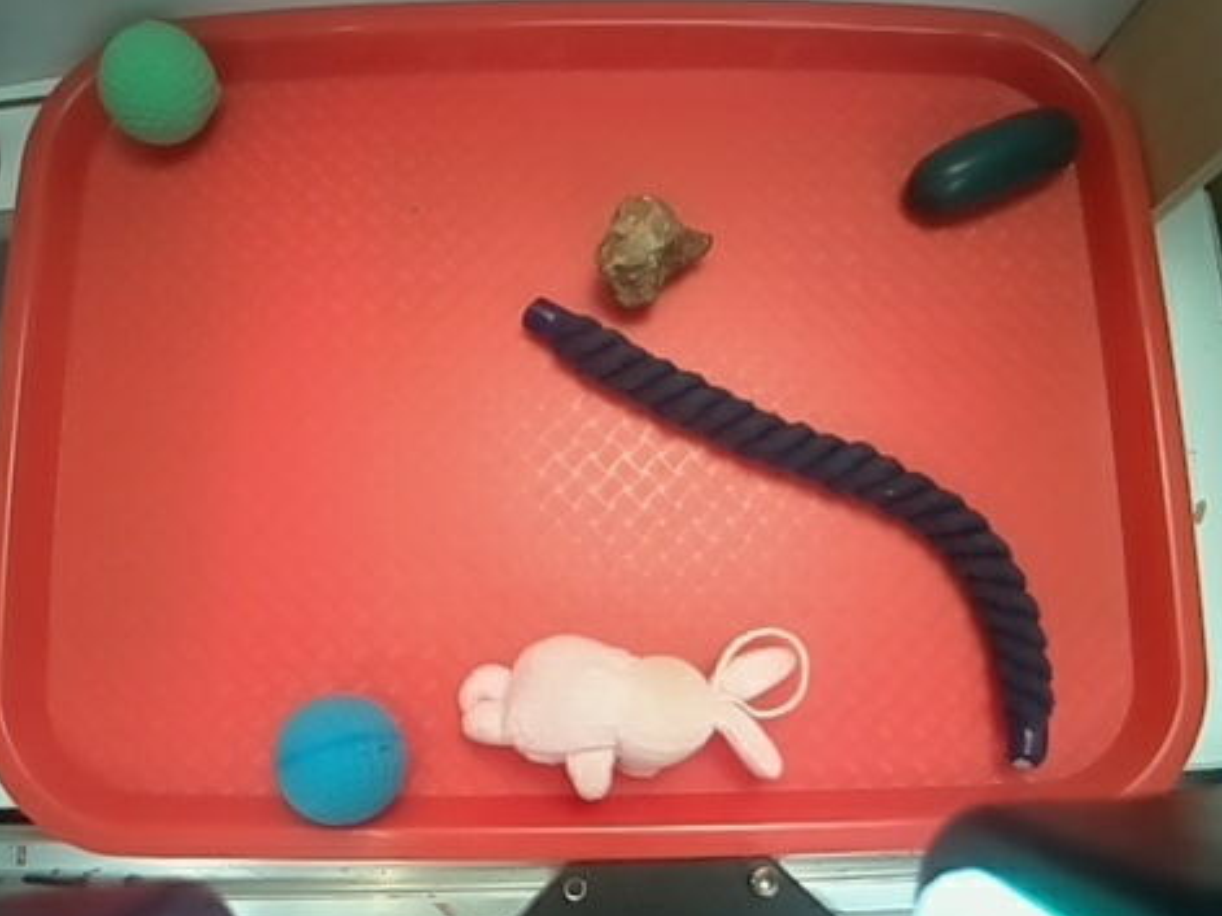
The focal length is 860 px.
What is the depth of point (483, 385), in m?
0.291
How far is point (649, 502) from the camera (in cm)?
28.9
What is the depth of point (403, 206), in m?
0.296
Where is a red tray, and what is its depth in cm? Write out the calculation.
Pixel: (278, 419)
Opposite edges: (590, 6), (590, 857)
Size in the image = 857 - 6 = 851 px
Real size ≈ 28.8 cm
Depth = focal length * real size / size in the image = 860 * 28.8 / 851 = 29.1 cm
